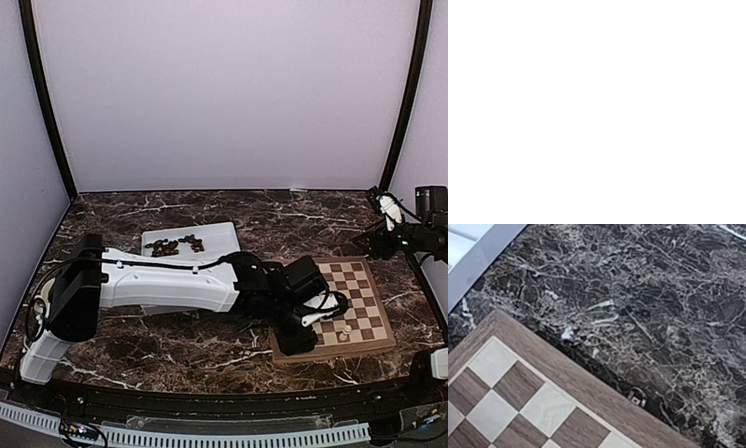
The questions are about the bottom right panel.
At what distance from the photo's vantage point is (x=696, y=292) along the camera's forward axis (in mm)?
333

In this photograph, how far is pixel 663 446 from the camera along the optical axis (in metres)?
0.24

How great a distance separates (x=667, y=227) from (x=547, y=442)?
0.808 feet

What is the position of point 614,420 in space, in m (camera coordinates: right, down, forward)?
(0.011, 0.057, 0.257)

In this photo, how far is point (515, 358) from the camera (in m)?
0.29

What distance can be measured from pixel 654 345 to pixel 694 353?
1.32 inches

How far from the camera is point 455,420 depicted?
0.888ft

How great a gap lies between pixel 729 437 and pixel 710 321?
4.00 inches

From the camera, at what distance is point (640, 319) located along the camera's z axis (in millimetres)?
326

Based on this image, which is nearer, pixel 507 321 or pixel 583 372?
pixel 583 372

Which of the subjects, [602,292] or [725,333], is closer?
[725,333]

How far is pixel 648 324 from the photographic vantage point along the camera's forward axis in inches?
12.69

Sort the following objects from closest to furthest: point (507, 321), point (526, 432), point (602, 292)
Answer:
1. point (526, 432)
2. point (507, 321)
3. point (602, 292)

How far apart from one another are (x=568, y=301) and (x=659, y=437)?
154mm

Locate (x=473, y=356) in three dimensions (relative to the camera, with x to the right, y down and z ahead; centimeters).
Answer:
(-9.9, 1.6, 29.8)

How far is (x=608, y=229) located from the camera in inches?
15.25

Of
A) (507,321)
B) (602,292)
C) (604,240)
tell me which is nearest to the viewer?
(507,321)

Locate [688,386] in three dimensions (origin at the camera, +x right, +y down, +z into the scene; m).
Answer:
(0.070, 0.039, 0.288)

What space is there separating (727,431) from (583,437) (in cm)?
10.6

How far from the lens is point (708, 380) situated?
0.947 ft

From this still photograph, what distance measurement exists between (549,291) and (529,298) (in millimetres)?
20

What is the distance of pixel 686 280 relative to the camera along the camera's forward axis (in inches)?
13.44

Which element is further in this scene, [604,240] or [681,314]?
[604,240]
